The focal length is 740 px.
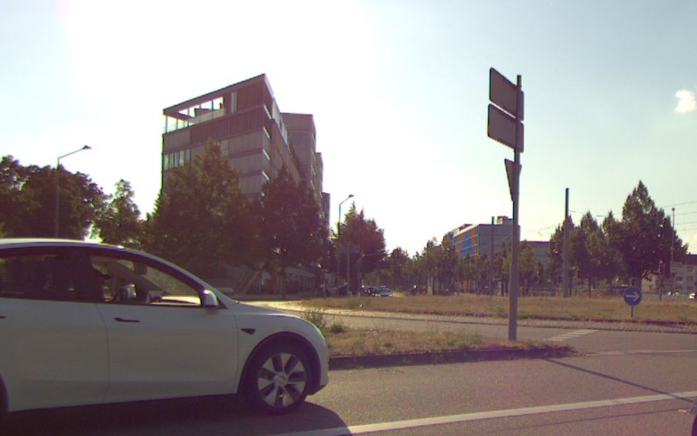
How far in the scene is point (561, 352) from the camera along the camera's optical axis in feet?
41.3

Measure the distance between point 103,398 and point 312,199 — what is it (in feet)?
223

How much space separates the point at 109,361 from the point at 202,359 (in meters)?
0.86

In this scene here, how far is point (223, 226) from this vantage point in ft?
213

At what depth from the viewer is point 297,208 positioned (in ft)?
239

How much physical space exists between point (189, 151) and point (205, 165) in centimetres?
232

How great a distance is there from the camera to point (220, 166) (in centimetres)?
6926

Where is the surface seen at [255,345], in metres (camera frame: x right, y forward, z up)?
(-0.90, 7.47, -1.22)

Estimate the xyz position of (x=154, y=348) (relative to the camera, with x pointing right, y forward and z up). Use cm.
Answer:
(-169, 682, -112)

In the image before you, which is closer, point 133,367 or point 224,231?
point 133,367

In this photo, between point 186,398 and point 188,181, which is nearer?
point 186,398

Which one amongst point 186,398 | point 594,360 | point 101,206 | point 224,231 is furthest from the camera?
point 224,231

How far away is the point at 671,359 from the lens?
18.5 feet

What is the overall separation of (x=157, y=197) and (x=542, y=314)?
1939 inches

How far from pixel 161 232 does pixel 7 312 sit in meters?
59.7

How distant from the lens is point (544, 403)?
786cm

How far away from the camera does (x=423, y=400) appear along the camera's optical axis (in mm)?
7950

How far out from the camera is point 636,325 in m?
19.2

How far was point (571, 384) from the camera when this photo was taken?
30.2 ft

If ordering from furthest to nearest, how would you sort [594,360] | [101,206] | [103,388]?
[101,206]
[594,360]
[103,388]

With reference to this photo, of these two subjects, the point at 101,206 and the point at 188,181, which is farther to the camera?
the point at 188,181

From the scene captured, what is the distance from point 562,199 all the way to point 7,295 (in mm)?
54271

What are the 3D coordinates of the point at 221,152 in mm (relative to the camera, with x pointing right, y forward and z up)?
(-11082, 69606, 5595)
